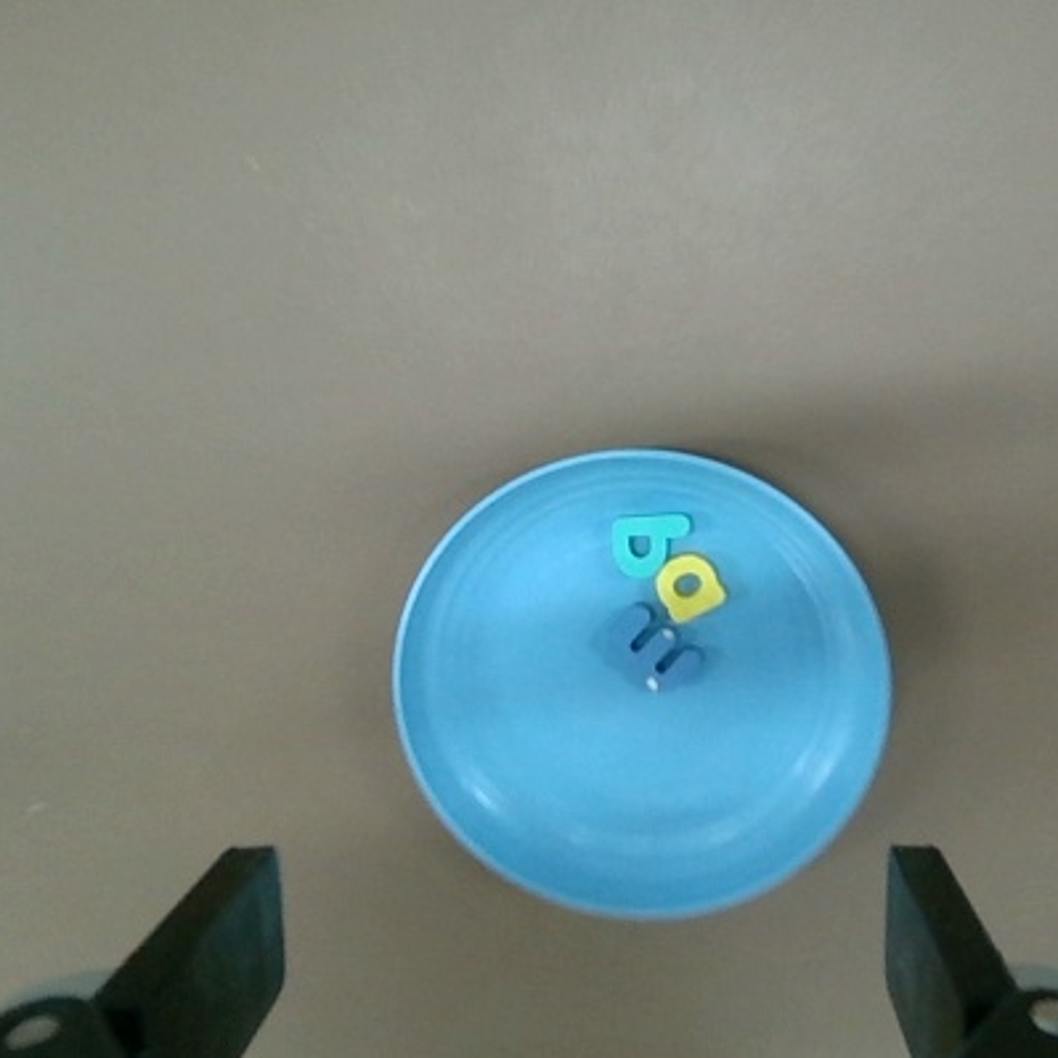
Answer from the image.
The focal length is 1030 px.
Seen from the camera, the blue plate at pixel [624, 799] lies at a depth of 17.1 in.
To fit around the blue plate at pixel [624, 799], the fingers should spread 7.7 in.
